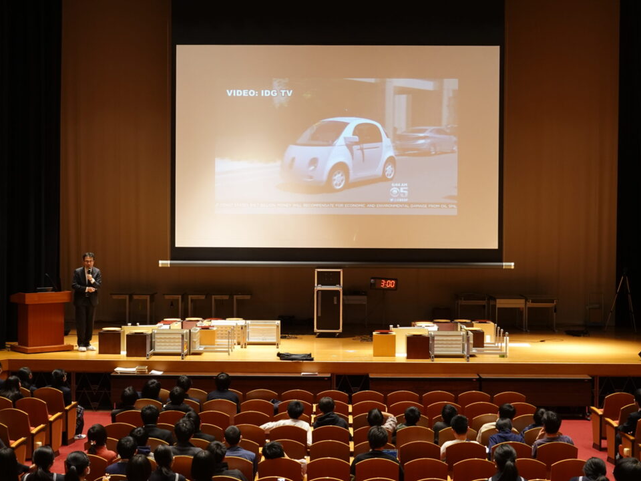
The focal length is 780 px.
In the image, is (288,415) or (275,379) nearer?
(288,415)

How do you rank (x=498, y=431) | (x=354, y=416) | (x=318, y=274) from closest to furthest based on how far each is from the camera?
(x=498, y=431)
(x=354, y=416)
(x=318, y=274)

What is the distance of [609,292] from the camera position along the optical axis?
565 inches

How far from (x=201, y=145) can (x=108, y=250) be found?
302cm

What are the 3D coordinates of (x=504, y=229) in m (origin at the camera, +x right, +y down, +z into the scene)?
(3.41, -0.20, 14.48)

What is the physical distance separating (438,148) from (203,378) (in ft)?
18.0

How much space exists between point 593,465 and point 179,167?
9253 mm

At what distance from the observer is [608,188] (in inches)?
562

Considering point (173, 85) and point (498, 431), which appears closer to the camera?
point (498, 431)

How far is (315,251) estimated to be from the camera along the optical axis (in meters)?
13.0

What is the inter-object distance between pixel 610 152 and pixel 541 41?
240 cm

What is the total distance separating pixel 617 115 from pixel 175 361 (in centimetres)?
914

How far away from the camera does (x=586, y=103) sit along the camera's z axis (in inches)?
563

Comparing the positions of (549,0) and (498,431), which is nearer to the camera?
(498,431)

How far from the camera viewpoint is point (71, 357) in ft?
34.9

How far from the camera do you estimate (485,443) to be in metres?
7.11

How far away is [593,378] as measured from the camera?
34.5ft

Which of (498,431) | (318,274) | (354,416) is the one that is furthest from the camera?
(318,274)

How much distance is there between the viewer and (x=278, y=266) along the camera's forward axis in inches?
507

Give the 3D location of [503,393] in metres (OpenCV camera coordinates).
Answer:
(2.02, 1.68, 8.62)

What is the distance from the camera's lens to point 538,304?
13475 millimetres

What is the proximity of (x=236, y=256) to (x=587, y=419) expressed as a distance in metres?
5.98

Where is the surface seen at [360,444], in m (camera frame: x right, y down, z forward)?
(0.33, 1.72, 6.58)
